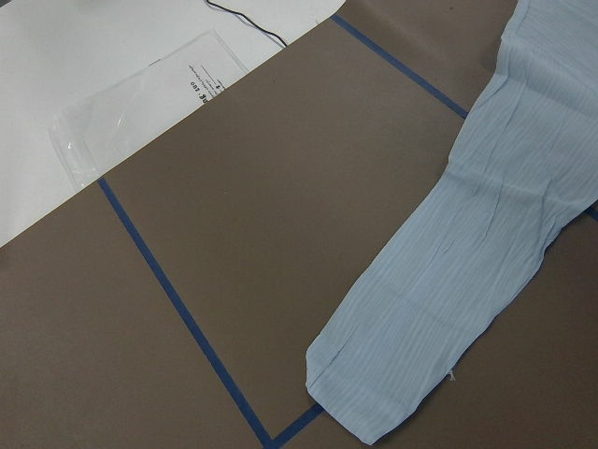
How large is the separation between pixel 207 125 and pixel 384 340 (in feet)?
1.174

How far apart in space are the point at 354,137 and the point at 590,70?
0.294 meters

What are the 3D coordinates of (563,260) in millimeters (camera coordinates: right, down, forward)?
(266, 34, 436)

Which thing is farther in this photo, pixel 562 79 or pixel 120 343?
pixel 562 79

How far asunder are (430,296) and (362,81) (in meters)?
0.297

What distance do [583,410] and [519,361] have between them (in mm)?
63

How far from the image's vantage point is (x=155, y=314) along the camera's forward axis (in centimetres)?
48.4

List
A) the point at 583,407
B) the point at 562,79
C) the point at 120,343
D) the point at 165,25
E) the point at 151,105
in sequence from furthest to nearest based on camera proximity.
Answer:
the point at 165,25, the point at 151,105, the point at 562,79, the point at 120,343, the point at 583,407

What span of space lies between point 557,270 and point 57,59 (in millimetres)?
922

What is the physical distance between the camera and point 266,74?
0.605m

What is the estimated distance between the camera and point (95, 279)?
1.689ft

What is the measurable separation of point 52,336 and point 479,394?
45.7cm

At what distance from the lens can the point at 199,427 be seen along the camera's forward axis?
42.7 cm

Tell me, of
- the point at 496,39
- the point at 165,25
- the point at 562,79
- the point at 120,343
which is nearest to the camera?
the point at 120,343

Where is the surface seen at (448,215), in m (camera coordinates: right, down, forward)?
(0.163, -0.012, 0.475)

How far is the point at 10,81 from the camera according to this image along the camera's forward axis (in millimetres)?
846

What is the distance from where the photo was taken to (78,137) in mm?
754

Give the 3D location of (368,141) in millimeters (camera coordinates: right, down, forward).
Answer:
(85, -104, 532)

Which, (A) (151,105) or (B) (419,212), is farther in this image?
(A) (151,105)

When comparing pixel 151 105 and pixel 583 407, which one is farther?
pixel 151 105

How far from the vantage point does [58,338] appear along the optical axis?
491mm

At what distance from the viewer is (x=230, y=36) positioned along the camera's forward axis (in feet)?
2.620

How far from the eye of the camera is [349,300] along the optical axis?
0.453 meters
